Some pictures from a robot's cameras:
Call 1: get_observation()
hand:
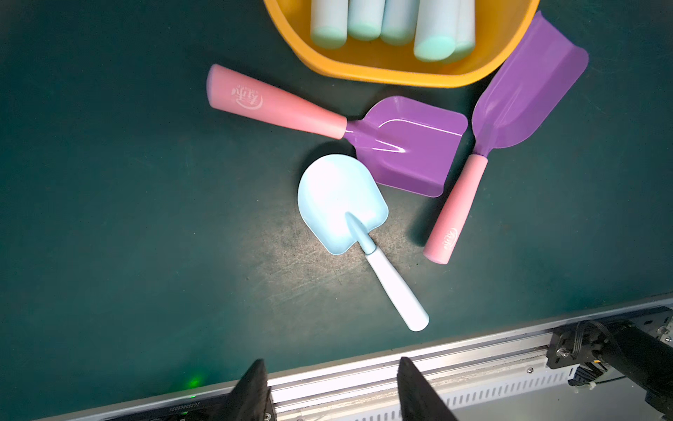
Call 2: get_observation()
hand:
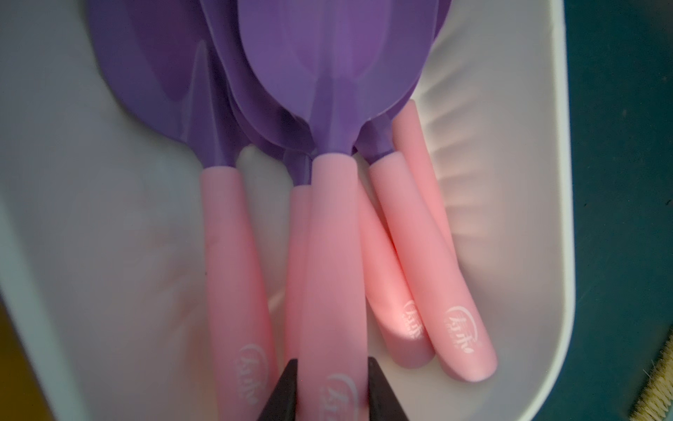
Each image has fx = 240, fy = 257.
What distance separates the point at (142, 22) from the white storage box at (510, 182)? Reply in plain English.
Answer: From the point at (142, 22) to the white storage box at (510, 182) it is 155 mm.
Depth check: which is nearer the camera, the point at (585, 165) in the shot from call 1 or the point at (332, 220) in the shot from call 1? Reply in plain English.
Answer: Checking the point at (585, 165) in the shot from call 1 against the point at (332, 220) in the shot from call 1, the one with less depth is the point at (332, 220) in the shot from call 1.
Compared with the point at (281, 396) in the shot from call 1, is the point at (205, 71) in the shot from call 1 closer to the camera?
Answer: yes
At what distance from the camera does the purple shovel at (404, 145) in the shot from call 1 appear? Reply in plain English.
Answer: The z-distance from the camera to the purple shovel at (404, 145) in the shot from call 1 is 211 mm.
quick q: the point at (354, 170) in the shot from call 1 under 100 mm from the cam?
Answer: no
